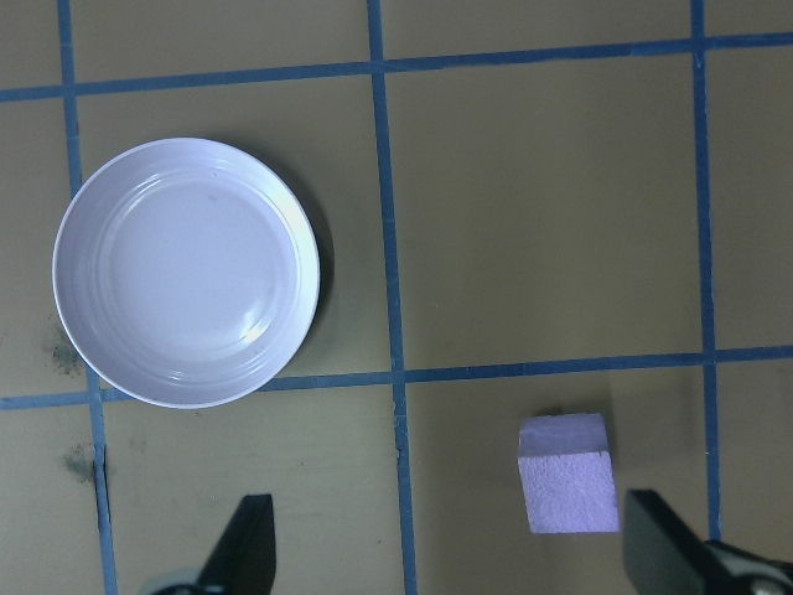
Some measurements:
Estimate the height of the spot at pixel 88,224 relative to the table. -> About 0.018m.
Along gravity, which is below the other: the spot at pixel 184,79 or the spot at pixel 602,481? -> The spot at pixel 184,79.
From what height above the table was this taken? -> About 0.442m.
